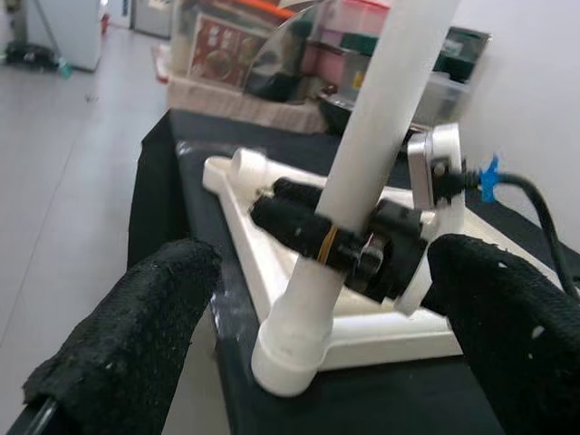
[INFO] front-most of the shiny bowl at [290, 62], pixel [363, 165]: Pixel [363, 165].
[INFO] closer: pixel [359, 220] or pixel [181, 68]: Pixel [359, 220].
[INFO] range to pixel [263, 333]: 0.292 m.
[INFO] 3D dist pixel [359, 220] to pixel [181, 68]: 1.016 m.
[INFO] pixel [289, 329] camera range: 0.271 m.
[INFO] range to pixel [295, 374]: 0.285 m.
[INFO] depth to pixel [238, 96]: 1.115 m.
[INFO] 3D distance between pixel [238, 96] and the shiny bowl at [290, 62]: 0.199 m.
